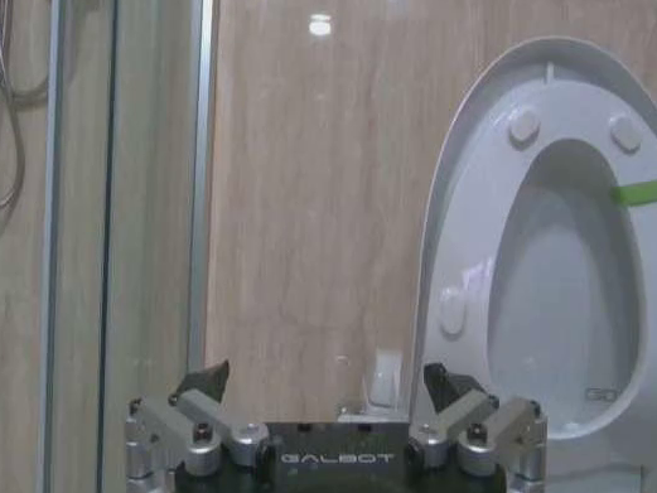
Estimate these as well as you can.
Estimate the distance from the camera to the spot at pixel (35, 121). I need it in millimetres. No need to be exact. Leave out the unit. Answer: 913
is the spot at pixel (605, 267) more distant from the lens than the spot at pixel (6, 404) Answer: no
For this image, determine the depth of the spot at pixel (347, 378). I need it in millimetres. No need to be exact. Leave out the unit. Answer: 925
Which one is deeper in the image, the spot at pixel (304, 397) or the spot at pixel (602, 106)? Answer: spot at pixel (304, 397)
